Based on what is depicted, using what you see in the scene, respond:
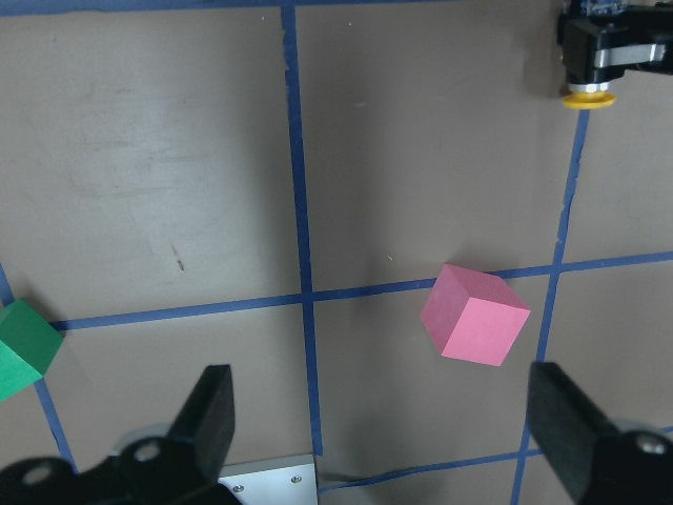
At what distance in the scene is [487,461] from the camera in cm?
57.5

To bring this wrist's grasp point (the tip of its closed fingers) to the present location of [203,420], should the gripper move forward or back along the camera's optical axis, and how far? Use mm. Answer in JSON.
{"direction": "back", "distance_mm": 46}

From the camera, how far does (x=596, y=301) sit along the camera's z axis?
497mm

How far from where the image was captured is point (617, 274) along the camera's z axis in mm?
486

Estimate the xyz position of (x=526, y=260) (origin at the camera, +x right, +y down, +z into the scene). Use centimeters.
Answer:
(17.0, 0.9, 46.1)

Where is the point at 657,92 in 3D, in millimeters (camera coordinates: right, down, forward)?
(262, -133, 410)

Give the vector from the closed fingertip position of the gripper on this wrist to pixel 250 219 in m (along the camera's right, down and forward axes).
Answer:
(-0.087, -0.064, 0.239)

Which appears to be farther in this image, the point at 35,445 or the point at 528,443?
the point at 528,443

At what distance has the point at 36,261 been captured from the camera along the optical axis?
0.383 meters

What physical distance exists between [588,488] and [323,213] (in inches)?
13.22

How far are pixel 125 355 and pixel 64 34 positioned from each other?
25.9cm

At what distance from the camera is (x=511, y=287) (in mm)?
471

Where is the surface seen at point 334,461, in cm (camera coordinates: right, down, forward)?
(-1.0, 22.8, 53.3)

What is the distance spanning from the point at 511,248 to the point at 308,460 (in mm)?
301

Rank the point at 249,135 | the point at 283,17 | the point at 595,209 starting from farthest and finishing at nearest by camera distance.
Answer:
the point at 595,209 → the point at 249,135 → the point at 283,17

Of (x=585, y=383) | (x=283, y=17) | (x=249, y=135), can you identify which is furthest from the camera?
(x=585, y=383)

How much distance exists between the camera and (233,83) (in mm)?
352

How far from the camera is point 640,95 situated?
409mm

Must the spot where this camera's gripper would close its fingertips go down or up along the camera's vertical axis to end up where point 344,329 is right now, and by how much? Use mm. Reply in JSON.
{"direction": "down", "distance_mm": 35}

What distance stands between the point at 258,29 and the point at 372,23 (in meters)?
0.081

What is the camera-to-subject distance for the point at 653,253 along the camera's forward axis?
18.98 inches

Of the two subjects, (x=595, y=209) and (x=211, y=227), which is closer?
(x=211, y=227)

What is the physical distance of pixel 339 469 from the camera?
539mm

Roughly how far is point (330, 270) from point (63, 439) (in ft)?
0.981

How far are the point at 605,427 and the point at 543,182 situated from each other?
0.355 metres

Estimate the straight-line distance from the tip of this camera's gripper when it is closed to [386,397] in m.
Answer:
0.364

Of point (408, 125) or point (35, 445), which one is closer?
point (408, 125)
